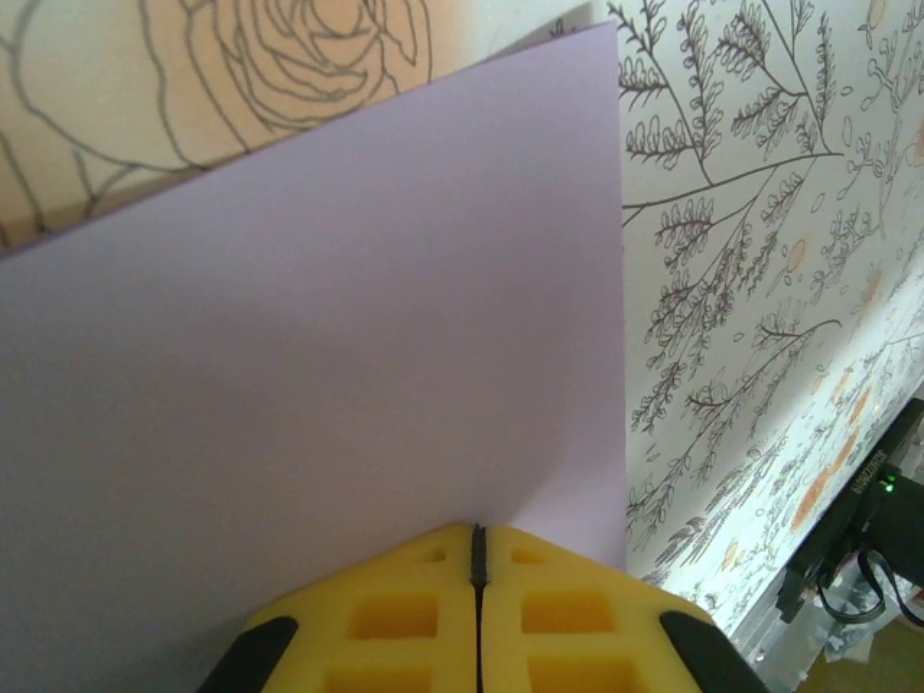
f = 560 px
* **gripper line-up move for the lilac paper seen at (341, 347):** Left by 1.6 cm and up by 4.5 cm.
* **the lilac paper distance from viewpoint:** 6.2 cm.
